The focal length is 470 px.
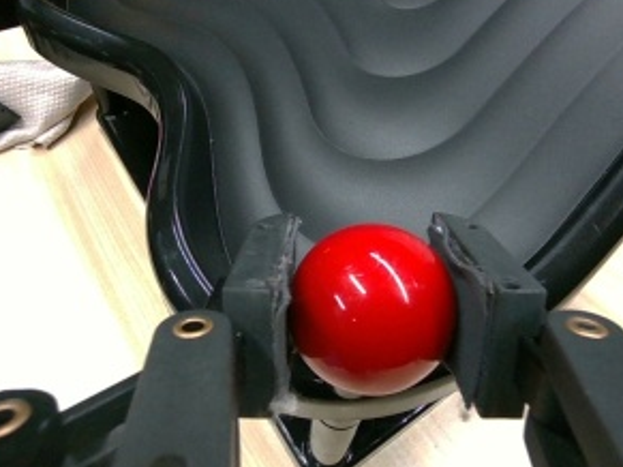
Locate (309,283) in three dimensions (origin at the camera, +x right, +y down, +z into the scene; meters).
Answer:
(0.000, 0.009, 0.087)

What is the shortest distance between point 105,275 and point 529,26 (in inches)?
9.07

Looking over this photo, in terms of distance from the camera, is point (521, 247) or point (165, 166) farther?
point (165, 166)

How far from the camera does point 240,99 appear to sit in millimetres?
172

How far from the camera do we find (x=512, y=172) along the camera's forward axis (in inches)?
5.07

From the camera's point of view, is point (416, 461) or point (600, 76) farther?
point (416, 461)

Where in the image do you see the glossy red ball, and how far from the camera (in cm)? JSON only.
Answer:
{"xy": [373, 307], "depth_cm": 8.1}

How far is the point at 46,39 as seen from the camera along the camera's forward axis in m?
0.198

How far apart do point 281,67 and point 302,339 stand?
119 mm

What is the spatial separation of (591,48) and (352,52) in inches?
2.94

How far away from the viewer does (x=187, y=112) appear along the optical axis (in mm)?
157

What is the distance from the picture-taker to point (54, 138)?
31.4 centimetres

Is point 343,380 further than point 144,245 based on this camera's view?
No

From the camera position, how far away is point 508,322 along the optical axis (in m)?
0.073

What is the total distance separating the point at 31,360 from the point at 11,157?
0.150 metres

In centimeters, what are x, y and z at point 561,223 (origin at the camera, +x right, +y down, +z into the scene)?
(6.3, -0.2, 11.6)

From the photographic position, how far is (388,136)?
149 mm

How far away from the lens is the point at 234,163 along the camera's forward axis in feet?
0.525
